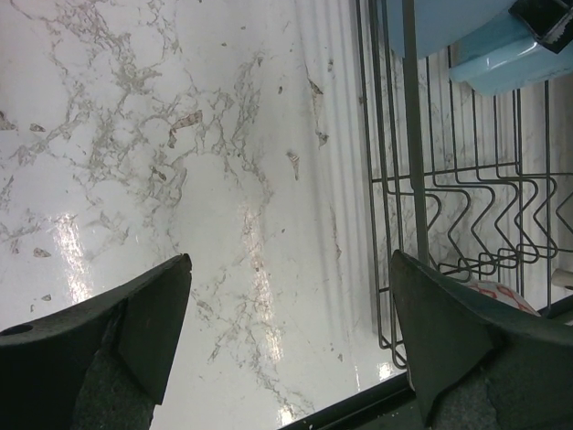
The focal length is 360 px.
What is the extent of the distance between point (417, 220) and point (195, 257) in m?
0.180

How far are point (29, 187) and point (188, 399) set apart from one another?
0.212 metres

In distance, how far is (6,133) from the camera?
251mm

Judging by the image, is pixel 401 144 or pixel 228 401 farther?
pixel 401 144

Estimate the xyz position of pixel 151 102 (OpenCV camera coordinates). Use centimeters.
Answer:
(-10.6, -8.9, 28.2)

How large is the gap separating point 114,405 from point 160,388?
0.099 feet

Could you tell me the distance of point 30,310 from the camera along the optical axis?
0.263m

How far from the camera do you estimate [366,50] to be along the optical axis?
349 mm

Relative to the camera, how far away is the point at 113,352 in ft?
0.285

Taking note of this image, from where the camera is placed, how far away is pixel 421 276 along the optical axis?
11.3 centimetres

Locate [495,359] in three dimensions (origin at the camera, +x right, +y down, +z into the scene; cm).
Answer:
(4.2, 2.9, 7.1)

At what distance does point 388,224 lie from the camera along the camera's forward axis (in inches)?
14.55

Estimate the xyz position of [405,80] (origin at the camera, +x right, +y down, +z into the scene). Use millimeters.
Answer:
(80, -90, 238)

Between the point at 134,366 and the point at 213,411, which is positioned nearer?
the point at 134,366

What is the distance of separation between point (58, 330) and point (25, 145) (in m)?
0.238

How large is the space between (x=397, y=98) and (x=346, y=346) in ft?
0.854

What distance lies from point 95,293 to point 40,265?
0.042 m

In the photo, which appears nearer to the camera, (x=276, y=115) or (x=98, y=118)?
(x=98, y=118)

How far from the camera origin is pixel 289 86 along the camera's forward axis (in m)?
0.322

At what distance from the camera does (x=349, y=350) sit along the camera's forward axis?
367 millimetres

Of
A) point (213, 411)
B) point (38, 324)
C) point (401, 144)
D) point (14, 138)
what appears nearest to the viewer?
point (38, 324)

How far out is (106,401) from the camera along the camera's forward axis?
8.4 centimetres

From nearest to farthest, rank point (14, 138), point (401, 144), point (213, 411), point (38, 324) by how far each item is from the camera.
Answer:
1. point (38, 324)
2. point (14, 138)
3. point (213, 411)
4. point (401, 144)
